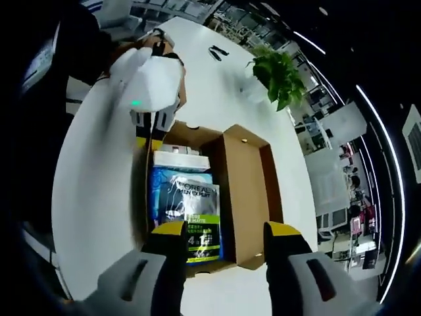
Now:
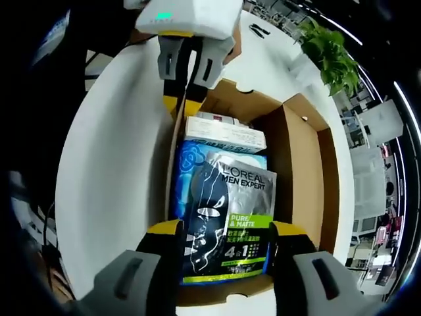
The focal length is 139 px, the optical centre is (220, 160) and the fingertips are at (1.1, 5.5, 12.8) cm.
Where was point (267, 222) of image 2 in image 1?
[216, 219]
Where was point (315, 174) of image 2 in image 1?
[256, 183]
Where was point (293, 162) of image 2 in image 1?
[231, 176]
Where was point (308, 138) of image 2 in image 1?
[248, 155]
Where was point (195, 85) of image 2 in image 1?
[157, 129]
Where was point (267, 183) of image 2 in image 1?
[212, 192]
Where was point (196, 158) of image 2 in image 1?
[162, 179]
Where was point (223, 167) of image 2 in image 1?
[179, 184]
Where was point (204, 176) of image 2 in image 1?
[168, 190]
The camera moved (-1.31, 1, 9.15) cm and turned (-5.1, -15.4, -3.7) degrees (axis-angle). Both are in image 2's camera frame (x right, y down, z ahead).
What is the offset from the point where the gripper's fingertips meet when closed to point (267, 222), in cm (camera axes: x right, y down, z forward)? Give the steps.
In image 1: (216, 219)
Lens distortion: too large to triangulate
Depth ≈ 18.5 cm
Right of the camera ≈ 7.1 cm
Down from the camera ≈ 9.3 cm
Offset = (right, down, depth) - fingertips = (7.1, 9.3, 18.5) - (1.1, 5.5, 12.8) = (6.0, 3.8, 5.7) cm
Between the fingers? no
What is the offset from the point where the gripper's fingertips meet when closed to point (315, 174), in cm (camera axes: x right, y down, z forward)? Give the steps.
In image 1: (256, 183)
Lens distortion: too large to triangulate
Depth ≈ 23.5 cm
Right of the camera ≈ 19.5 cm
Down from the camera ≈ 3.0 cm
Offset = (right, down, depth) - fingertips = (19.5, 3.0, 23.5) - (1.1, 5.5, 12.8) = (18.4, -2.5, 10.7) cm
Between the fingers? no
